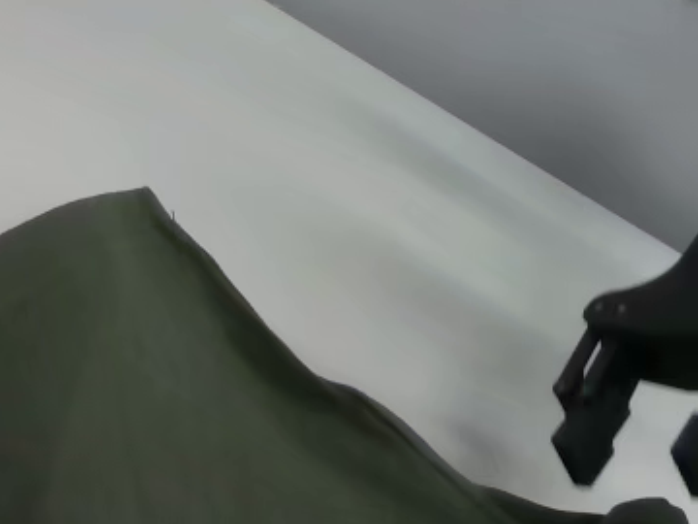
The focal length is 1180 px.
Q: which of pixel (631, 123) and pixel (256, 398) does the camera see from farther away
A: pixel (631, 123)
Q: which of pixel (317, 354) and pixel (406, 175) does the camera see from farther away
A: pixel (406, 175)
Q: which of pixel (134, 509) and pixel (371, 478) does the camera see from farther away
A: pixel (371, 478)
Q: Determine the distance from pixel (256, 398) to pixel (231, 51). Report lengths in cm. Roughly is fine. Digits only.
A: 34
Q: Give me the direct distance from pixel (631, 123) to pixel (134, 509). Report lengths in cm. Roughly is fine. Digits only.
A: 57
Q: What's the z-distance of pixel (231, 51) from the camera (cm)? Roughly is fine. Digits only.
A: 65
